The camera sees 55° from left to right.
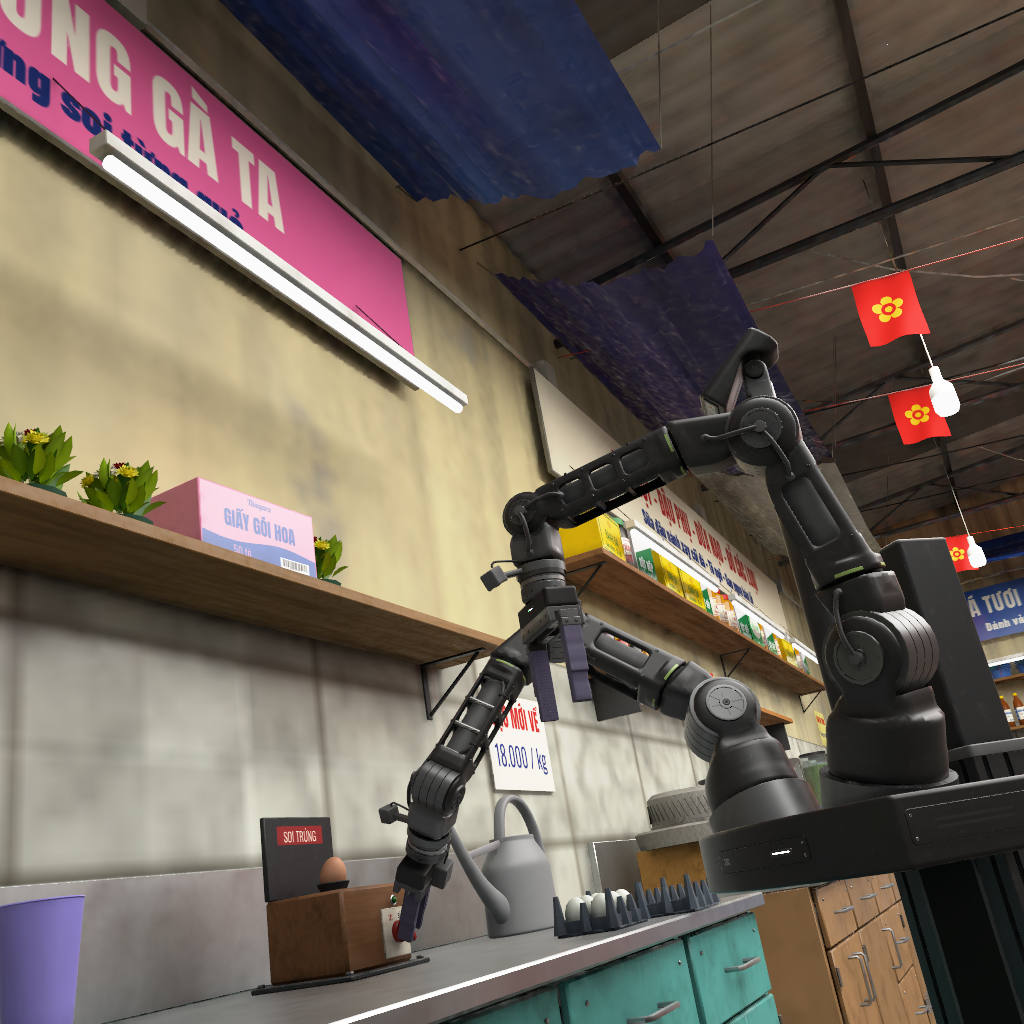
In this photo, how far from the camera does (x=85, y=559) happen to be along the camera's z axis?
155.8 cm

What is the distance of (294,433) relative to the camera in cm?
238.5

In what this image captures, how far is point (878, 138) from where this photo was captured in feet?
13.446

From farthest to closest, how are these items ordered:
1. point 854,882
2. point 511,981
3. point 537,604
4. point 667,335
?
point 667,335, point 854,882, point 537,604, point 511,981

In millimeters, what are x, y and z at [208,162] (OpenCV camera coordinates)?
(-711, -819, 2298)

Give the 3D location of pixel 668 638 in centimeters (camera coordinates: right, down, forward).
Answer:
(76.5, 61.9, 479.5)

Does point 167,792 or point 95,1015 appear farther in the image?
point 167,792

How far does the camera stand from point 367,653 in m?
2.370

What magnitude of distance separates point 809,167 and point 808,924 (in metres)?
3.155

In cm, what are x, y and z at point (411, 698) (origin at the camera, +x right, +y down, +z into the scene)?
(-25.5, 47.3, 248.8)

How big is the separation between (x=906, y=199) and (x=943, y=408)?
0.863 meters

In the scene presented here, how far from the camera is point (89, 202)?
1972mm

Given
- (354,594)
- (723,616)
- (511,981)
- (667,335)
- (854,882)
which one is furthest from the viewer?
(723,616)

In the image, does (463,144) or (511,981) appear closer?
(511,981)

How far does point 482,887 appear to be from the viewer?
81.43 inches

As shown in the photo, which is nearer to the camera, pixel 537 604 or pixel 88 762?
pixel 537 604

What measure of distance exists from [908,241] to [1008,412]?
3.085 metres

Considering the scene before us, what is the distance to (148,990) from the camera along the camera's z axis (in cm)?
150.1

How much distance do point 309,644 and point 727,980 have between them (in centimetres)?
109.8

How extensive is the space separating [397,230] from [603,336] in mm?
1202

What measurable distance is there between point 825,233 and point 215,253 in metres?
2.774

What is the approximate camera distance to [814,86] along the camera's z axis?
3911 millimetres

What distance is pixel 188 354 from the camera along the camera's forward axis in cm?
210.9
